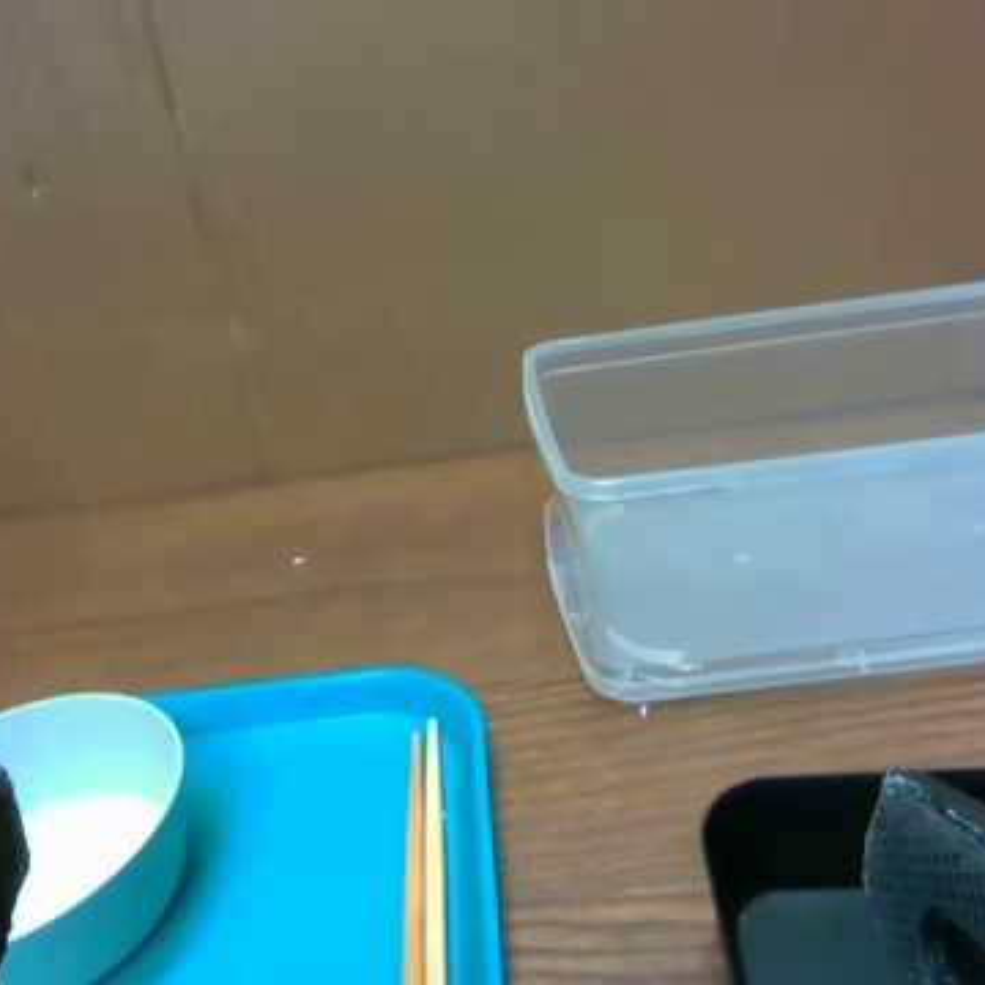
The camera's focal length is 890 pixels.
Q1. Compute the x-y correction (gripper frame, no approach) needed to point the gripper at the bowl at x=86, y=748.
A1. Go 14 cm left and 17 cm down.

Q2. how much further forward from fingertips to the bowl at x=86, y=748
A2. Approximately 21 cm.

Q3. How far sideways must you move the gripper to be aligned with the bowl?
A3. Best guess: 14 cm left.

